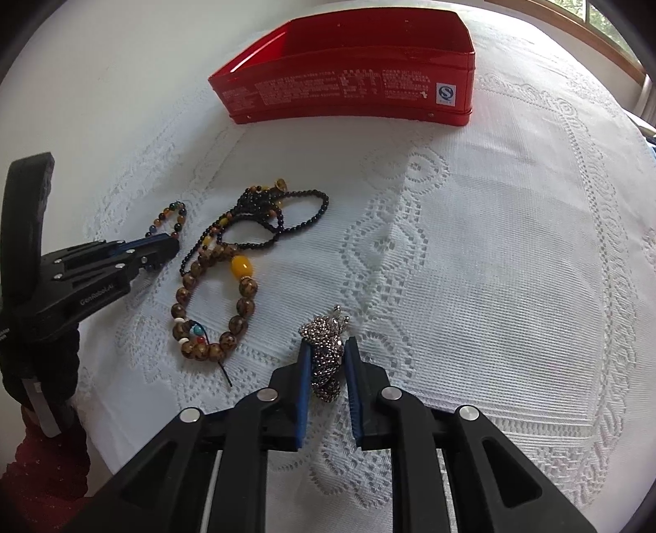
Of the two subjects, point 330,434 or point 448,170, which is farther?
point 448,170

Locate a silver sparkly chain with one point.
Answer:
[325, 346]

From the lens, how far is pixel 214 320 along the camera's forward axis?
14.9 cm

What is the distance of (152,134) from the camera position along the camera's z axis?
0.349m

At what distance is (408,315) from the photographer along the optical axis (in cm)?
12.1

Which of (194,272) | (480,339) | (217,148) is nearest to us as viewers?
(480,339)

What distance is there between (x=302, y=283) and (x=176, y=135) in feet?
1.101

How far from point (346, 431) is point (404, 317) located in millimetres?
64

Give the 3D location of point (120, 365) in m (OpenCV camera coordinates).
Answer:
(-0.184, 0.084, 0.157)

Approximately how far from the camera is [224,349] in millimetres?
131

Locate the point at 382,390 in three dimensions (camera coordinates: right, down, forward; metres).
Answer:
(0.018, 0.041, 0.076)

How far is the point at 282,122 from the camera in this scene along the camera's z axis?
0.715ft

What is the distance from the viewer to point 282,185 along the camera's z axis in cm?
17.1

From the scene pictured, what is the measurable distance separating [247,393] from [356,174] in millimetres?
153

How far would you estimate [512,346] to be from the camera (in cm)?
9.9

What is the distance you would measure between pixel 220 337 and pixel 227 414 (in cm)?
7.1

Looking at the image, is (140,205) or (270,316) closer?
(270,316)

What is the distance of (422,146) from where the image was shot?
0.162 m
